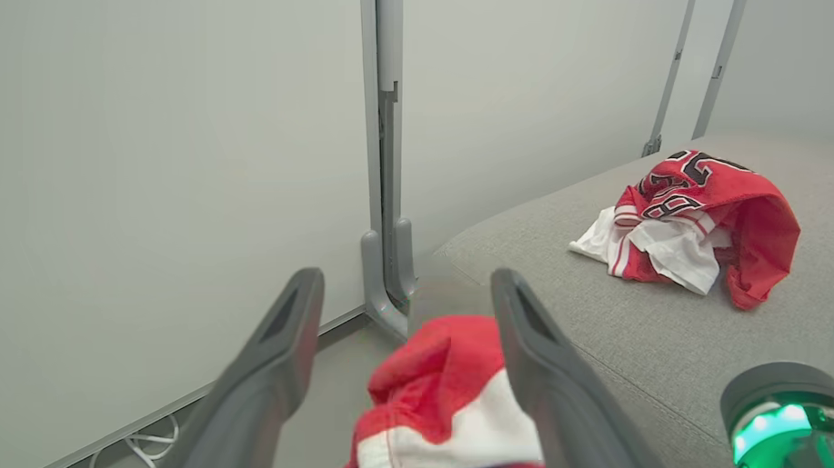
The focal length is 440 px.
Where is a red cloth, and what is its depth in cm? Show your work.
Location: (695, 187)
Edge pixels: (649, 172), (789, 268)
Size in the image = sqrt((789 - 649)**2 + (268 - 172)**2) = 170 px
Physical size ~ 16.3 cm
Depth = focal length * physical size / size in the image = 440 * 16.3 / 170 = 42.2 cm
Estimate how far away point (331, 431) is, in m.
0.738
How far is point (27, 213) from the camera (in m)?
0.470
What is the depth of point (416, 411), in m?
0.151
